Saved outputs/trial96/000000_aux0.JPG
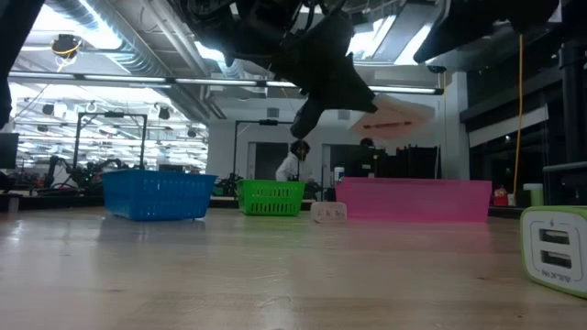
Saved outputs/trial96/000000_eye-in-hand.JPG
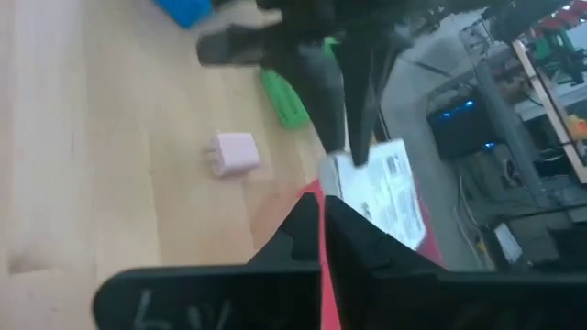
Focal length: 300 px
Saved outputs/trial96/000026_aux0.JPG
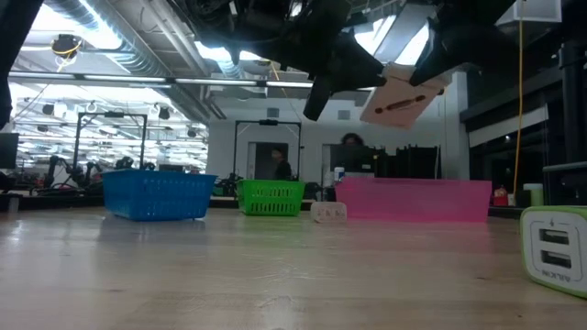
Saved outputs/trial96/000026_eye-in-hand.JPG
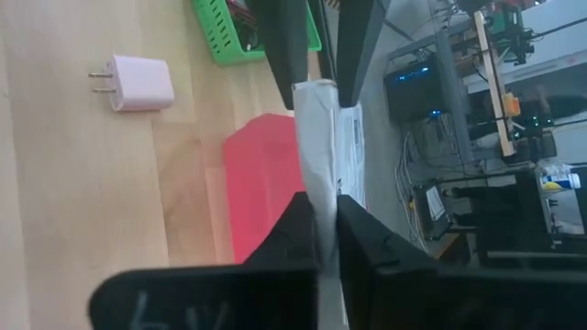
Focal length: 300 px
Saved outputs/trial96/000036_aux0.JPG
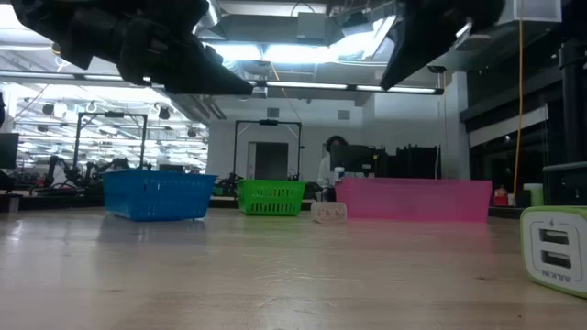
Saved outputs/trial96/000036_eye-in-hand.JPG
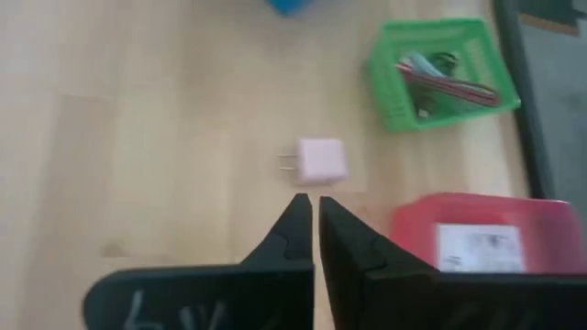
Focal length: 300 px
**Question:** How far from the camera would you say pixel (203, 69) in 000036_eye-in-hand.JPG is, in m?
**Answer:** 0.283

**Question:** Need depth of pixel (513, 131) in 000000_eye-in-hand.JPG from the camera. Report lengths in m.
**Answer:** 2.501

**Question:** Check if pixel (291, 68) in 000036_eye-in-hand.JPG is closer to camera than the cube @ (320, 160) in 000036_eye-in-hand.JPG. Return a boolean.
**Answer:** false

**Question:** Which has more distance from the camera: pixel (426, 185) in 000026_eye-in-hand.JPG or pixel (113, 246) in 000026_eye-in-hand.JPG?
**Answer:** pixel (426, 185) in 000026_eye-in-hand.JPG

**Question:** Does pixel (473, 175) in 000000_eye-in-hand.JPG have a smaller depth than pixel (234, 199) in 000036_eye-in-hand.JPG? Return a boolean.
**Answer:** false

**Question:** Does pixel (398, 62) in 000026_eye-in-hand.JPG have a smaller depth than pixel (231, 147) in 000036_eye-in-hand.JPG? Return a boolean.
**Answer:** false

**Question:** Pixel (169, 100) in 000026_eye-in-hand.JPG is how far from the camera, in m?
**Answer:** 0.261

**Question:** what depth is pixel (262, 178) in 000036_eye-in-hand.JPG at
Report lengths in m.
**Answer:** 0.278

